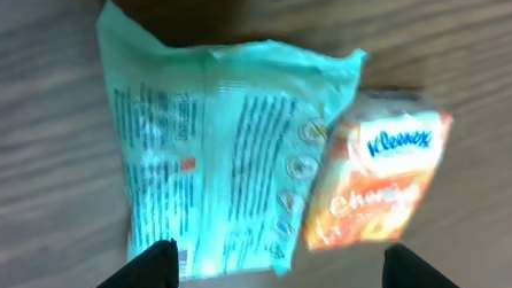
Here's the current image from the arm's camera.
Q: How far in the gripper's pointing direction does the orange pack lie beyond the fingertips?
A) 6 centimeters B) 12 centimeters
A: A) 6 centimeters
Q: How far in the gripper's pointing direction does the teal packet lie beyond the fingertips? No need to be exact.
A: 4 centimeters
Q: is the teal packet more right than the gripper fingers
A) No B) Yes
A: A) No
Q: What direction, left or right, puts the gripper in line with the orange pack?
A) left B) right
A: B) right
